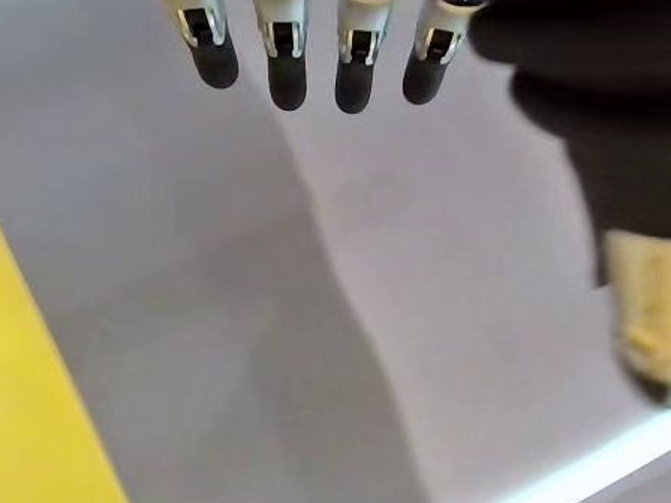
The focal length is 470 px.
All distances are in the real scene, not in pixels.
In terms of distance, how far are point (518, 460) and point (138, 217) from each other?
67.4cm

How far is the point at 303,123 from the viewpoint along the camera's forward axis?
2.416ft

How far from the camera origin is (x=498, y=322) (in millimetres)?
717

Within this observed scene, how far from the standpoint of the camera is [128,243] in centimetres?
68.7

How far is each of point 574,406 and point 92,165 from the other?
32.12 inches

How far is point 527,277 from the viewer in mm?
729

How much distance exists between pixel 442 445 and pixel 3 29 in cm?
92.7

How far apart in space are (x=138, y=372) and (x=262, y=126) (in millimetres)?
413

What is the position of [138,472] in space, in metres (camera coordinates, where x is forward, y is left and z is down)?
(0.642, 0.278, 0.311)

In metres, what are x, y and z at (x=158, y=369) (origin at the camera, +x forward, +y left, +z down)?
(0.665, 0.259, 0.171)

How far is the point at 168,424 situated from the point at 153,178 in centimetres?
36.4

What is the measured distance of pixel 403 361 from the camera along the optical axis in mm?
700

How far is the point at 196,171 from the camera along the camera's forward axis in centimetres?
71.3

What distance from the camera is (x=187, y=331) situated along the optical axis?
677 mm

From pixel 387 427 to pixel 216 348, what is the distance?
0.913ft

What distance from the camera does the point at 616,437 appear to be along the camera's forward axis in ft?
2.332

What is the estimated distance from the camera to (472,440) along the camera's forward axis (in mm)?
692

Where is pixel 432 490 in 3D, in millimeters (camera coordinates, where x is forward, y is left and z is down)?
(679, -140, 351)
